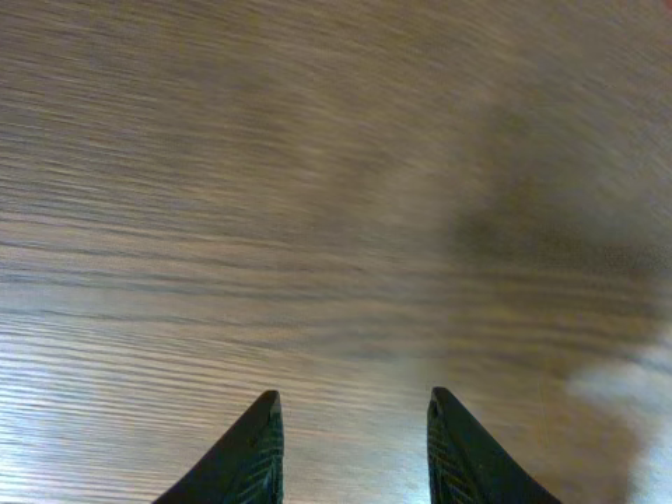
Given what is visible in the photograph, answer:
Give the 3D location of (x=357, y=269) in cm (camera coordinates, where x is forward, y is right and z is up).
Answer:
(15.5, 0.8, -0.6)

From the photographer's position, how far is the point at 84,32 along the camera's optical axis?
14.0cm

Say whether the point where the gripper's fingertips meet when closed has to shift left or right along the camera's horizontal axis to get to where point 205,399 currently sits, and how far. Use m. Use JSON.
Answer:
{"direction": "left", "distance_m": 0.048}

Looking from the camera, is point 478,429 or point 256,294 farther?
point 256,294

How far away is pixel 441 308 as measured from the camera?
159 mm

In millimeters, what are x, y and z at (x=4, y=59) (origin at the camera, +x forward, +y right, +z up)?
(139, -98, 57)

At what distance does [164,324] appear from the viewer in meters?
0.152

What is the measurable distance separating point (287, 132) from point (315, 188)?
0.066 ft

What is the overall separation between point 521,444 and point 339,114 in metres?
0.139

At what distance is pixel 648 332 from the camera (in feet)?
0.547

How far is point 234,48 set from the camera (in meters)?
0.144

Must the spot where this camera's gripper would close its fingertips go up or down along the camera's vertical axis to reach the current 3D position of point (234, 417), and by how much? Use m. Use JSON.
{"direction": "down", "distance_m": 0.023}

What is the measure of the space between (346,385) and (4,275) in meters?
0.116

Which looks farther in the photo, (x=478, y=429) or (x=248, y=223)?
(x=248, y=223)

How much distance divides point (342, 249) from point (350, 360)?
0.039 m

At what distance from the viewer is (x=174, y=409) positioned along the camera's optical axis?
0.156m

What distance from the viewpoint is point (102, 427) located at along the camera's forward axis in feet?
0.509

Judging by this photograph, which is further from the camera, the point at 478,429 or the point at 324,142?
the point at 324,142

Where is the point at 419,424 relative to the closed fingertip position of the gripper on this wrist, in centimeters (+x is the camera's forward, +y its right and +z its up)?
(6.9, 2.7, -2.9)

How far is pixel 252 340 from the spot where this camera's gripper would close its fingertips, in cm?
6.8

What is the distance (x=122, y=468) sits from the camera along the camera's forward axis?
0.516 feet

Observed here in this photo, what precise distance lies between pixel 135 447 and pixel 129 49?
5.09 inches

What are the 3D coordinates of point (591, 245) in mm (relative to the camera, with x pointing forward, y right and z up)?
(161, 93, 2)

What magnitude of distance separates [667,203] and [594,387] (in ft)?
0.243

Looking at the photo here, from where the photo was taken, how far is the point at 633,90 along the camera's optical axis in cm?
15.5
